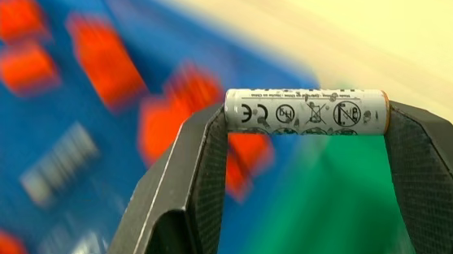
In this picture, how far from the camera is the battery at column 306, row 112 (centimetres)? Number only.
9
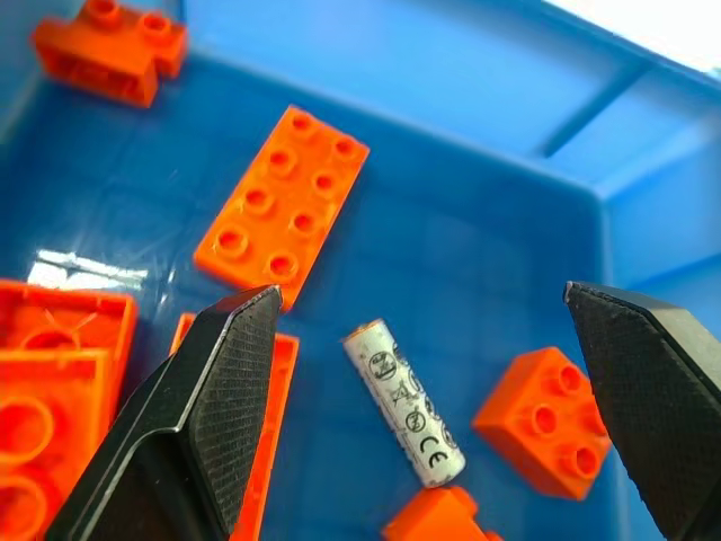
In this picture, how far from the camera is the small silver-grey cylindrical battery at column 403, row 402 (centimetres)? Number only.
12
